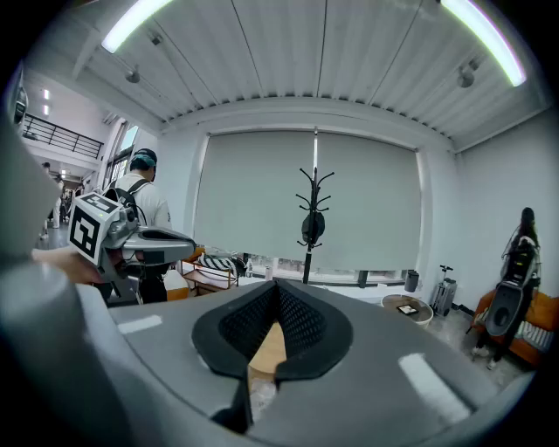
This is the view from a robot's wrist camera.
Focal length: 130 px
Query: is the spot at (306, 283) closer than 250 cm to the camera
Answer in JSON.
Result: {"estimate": true}
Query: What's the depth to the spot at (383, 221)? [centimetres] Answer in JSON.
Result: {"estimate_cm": 150.0}
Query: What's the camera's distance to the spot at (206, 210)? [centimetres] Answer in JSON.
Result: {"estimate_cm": 184.0}
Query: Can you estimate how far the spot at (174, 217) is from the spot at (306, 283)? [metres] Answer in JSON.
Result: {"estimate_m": 2.013}
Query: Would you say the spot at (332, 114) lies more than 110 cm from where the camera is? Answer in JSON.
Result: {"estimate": true}
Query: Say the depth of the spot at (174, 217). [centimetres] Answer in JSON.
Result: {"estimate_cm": 168.5}
